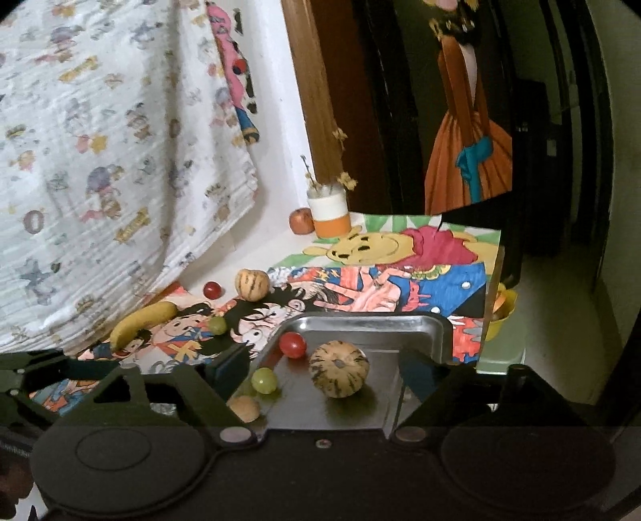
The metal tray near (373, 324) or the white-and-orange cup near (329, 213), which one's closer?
the metal tray
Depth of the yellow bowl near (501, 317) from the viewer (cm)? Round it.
about 56 cm
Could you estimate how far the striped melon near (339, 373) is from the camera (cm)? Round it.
about 24 cm
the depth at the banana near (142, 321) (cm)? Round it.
about 41 cm
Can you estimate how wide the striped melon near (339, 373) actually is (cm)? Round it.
about 5 cm
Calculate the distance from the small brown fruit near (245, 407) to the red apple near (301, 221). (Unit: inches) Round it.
about 19 in
